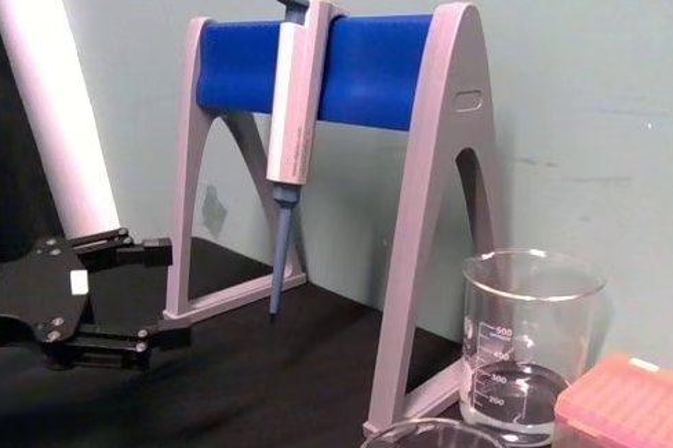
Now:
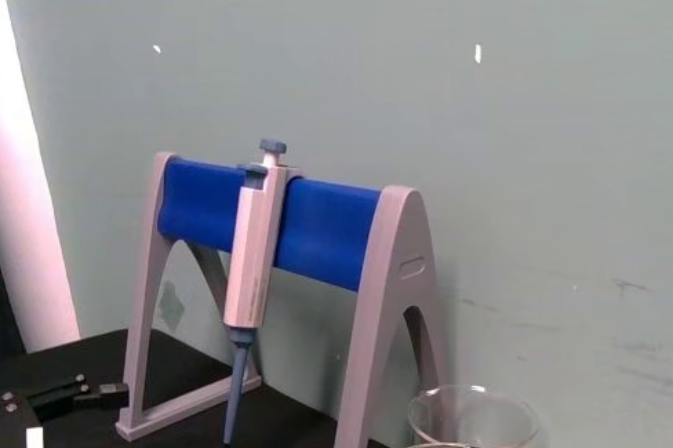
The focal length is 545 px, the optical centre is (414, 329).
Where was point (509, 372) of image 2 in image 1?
[571, 236]
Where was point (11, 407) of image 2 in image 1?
[55, 251]
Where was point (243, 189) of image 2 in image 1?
[284, 26]
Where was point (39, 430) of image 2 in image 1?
[83, 273]
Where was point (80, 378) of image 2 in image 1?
[123, 232]
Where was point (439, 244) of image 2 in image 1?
[494, 98]
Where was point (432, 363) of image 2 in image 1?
[487, 224]
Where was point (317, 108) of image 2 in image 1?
out of view
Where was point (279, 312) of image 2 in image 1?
[321, 201]
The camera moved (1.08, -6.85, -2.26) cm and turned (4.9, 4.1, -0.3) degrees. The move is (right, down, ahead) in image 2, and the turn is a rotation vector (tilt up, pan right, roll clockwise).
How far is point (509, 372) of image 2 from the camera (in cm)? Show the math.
Match in image 1: (571, 236)
Lens distortion: small
With the camera's turn undone = (571, 236) rotated by (-4.9, -4.1, 0.3) degrees = (528, 285)
Disparity in y = 285 - 372 = -87 px
Pixels from centre = 285 - 329 = -44 px
Depth = (focal length · move down - pixels from centre · move ahead) / disparity = (545 · (-6.85) - (-44) · (-2.26)) / (-87) = (-3733.25 - 99.44) / (-87) = -3832.69 / (-87) = 44.1 cm
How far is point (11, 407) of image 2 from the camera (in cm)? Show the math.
Match in image 1: (55, 251)
Lens distortion: small
With the camera's turn undone = (55, 251) rotated by (-4.9, -4.1, 0.3) degrees = (0, 293)
Disparity in y = 293 - 407 = -114 px
Pixels from centre = 293 - 329 = -36 px
Depth = (focal length · move down - pixels from centre · move ahead) / disparity = (545 · (-6.85) - (-36) · (-2.26)) / (-114) = (-3733.25 - 81.36) / (-114) = -3814.61 / (-114) = 33.5 cm
